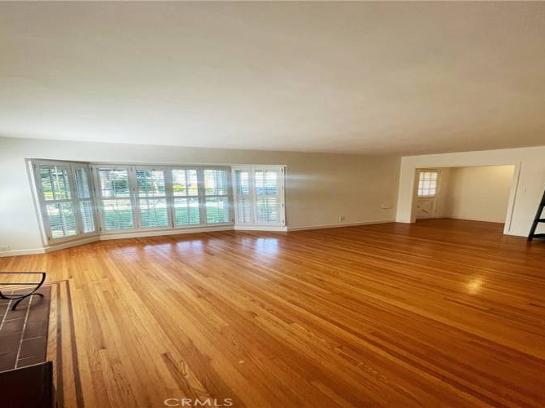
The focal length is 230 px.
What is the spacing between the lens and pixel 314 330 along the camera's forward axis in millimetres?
2108

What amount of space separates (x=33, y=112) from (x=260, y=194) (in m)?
4.60

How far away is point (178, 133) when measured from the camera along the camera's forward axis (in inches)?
140

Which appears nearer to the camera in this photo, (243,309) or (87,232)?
(243,309)

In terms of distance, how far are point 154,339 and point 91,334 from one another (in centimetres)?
62

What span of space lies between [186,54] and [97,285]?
10.3 feet

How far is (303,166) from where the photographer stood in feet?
20.7

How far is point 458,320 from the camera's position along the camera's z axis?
90.7 inches

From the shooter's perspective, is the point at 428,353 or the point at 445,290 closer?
the point at 428,353

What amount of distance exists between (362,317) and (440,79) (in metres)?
2.18

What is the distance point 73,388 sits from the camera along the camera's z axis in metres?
1.44

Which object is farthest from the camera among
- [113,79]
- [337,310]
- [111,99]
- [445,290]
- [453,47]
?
[445,290]

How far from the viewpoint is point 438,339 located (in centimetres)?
203

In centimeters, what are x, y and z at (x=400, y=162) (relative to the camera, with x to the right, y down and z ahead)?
(418, -137, 772)

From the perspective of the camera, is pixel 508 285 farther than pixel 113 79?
Yes

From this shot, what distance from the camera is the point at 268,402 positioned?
4.61ft

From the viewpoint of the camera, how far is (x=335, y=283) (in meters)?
3.09

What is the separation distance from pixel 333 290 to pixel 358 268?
98cm

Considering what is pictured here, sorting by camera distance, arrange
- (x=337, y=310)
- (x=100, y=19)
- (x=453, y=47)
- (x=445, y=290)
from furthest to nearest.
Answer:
1. (x=445, y=290)
2. (x=337, y=310)
3. (x=453, y=47)
4. (x=100, y=19)

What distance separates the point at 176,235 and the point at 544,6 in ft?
20.5

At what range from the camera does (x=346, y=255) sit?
4.36 m

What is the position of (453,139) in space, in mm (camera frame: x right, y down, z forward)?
(3374, -1206, 4456)

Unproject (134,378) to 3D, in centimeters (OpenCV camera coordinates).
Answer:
(-98, 123, 154)
